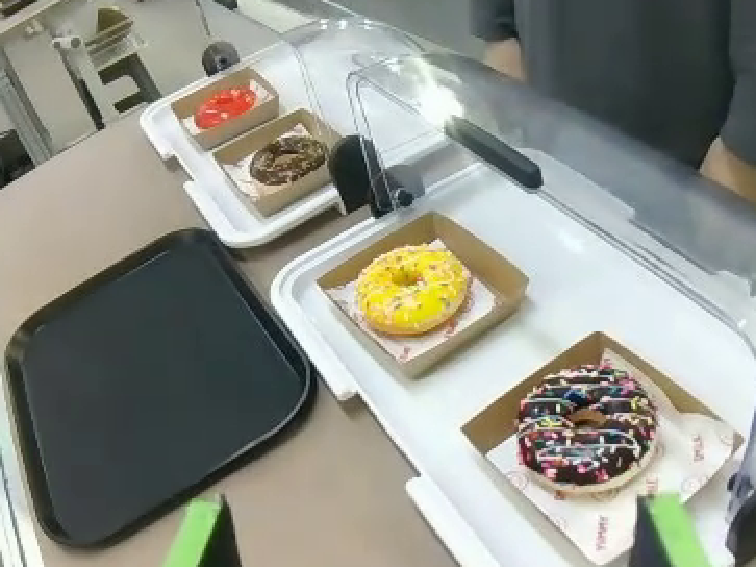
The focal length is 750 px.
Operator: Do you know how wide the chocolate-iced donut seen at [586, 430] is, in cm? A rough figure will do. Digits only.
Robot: 9
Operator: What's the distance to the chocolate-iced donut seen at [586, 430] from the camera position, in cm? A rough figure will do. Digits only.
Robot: 45
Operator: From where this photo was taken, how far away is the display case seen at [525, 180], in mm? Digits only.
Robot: 413
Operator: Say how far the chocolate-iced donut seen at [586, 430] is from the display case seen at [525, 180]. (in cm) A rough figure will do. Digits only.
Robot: 16
